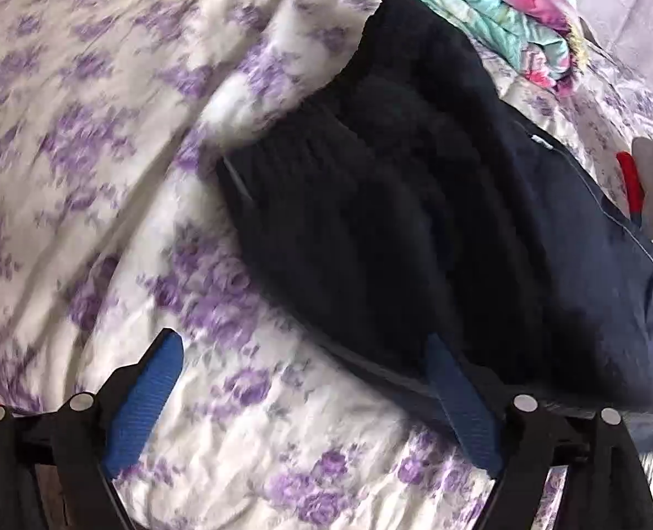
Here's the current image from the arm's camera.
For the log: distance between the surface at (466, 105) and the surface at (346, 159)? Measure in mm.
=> 96
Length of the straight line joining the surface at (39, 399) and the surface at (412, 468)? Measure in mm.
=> 204
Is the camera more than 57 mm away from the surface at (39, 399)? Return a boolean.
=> true
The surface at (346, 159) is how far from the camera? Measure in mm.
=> 188
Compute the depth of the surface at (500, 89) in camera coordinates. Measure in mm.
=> 300
